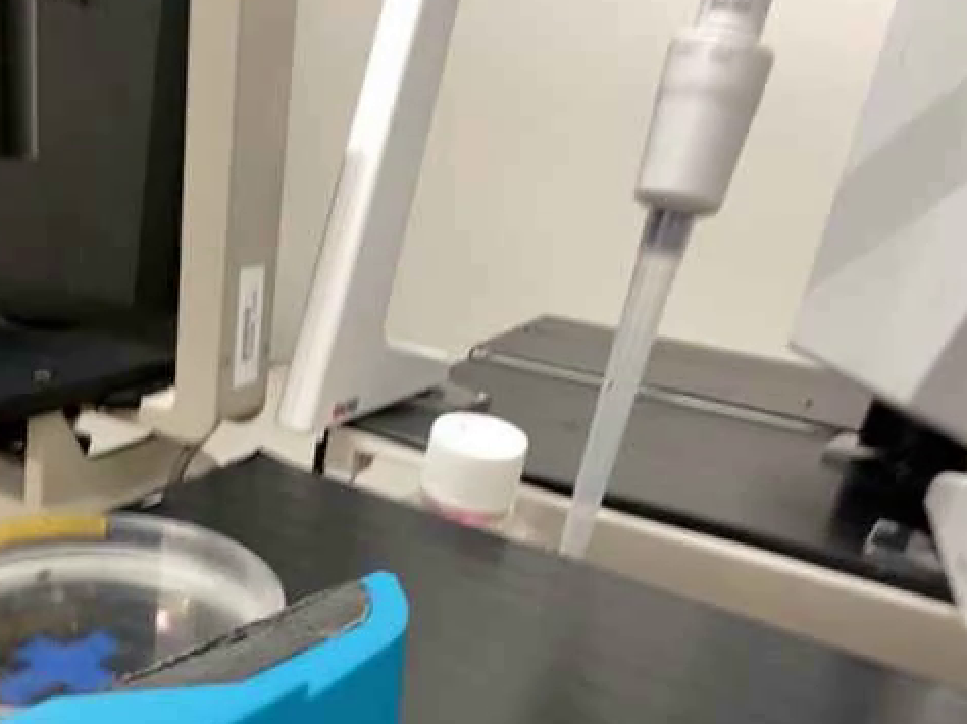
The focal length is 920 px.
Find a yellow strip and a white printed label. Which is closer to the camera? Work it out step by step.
Yellow strip: at (37, 527), depth: about 25.6 cm
White printed label: at (247, 368), depth: about 43.3 cm
Compare the depths: 25.6 < 43.3
Closer to the camera: yellow strip
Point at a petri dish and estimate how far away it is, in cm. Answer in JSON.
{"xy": [11, 616], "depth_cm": 23.9}
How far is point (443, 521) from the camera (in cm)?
38.3
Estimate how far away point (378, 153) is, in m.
0.43
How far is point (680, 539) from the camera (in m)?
0.43
